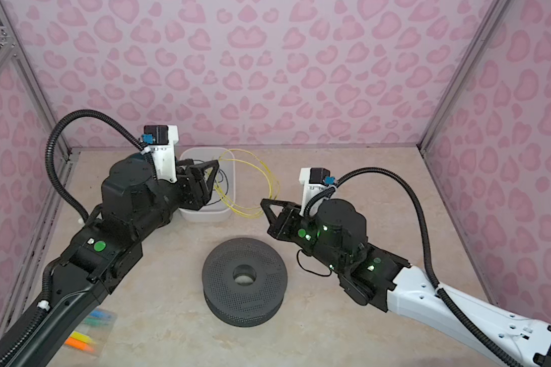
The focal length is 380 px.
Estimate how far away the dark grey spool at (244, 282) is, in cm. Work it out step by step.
Physical size ≈ 20.1 cm
Edge pixels: (201, 282), (288, 282)
Size in the image = 288 − 201 = 87 px
Distance = focal length × physical size / size in the image = 380 × 20.1 / 87 = 87.8 cm
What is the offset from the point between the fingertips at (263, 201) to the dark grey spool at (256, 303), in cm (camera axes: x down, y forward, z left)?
23.0, 7.7, 0.7
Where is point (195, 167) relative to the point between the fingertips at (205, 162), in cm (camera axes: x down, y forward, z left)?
1.3, -8.9, 1.0
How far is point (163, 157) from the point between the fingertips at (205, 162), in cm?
10.9
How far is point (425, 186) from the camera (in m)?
1.148
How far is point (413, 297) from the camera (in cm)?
51.8
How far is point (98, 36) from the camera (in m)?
0.974
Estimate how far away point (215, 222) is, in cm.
105.0
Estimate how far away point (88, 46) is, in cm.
99.2
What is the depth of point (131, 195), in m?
0.492
